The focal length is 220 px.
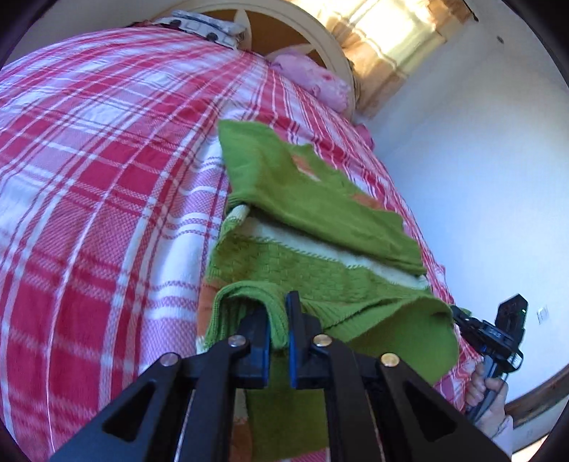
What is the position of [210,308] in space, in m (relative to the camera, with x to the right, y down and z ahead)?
(-0.043, 0.045, 0.117)

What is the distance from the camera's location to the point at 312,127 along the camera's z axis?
0.574 metres

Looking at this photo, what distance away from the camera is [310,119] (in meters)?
0.634

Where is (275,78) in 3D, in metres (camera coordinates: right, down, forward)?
(-0.035, -0.713, 0.846)

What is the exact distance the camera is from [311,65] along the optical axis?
116.4cm

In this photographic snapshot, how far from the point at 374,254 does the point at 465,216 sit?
5.127ft

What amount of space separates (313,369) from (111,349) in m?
0.106

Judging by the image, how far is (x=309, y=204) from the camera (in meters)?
0.228

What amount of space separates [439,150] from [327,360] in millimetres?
2179

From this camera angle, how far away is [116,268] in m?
0.106

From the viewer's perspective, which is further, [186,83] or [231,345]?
[186,83]

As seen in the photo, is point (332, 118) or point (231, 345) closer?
point (231, 345)

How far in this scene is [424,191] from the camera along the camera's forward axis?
1608mm

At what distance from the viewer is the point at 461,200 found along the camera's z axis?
1.271 metres

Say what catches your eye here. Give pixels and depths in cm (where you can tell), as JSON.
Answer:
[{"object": "cream round headboard", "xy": [285, 29]}, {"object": "green knit sweater", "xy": [314, 216], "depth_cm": 21.4}]

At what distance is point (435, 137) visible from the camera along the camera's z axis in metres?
1.589

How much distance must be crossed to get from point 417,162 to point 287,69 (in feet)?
4.719

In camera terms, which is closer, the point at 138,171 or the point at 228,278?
the point at 228,278
